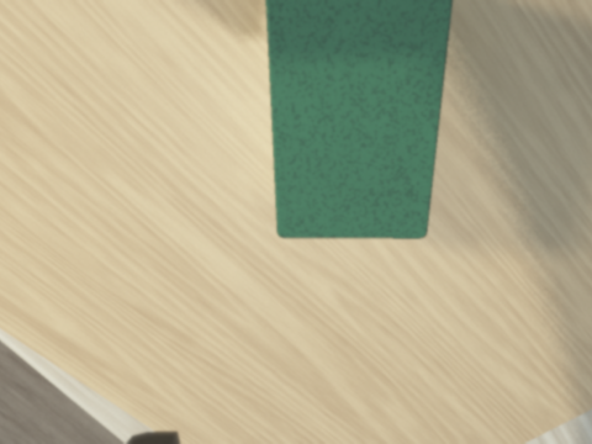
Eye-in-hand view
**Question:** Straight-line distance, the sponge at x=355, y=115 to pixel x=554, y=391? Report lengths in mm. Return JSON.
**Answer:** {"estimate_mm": 209}

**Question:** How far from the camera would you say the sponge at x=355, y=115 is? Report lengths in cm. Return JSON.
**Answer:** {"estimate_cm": 18.0}

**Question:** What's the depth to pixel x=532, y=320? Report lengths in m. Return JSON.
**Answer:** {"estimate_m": 0.266}

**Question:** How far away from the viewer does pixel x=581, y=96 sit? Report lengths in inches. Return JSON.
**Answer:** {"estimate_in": 8.3}

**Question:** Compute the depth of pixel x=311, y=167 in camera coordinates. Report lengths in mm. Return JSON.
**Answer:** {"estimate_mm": 190}

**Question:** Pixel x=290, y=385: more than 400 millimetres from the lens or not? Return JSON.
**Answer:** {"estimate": false}

